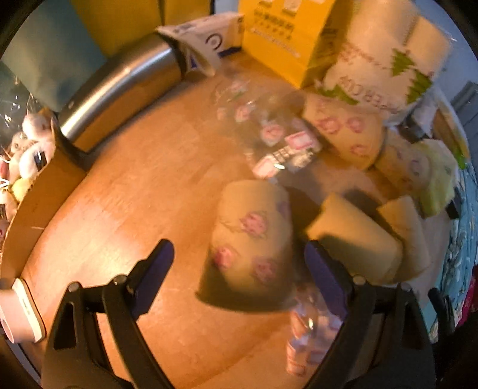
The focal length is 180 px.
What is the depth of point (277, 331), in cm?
13.7
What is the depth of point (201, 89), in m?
0.214
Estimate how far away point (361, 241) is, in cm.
10.7
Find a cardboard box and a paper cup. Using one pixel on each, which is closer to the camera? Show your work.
Cardboard box: pixel (304, 49), depth ≈ 16.1 cm
Paper cup: pixel (248, 274), depth ≈ 9.4 cm
Compare the depths: 9.4 < 16.1
Answer: paper cup
